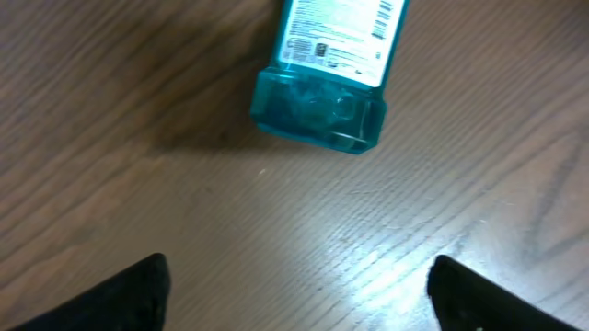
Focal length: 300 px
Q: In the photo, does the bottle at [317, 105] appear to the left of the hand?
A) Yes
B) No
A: B
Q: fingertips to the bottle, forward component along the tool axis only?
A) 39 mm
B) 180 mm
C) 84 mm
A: C
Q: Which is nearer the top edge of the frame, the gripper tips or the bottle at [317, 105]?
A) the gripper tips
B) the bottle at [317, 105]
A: B
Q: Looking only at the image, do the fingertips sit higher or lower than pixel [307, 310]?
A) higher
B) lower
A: A
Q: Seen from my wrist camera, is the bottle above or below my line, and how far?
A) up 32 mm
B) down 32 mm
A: A
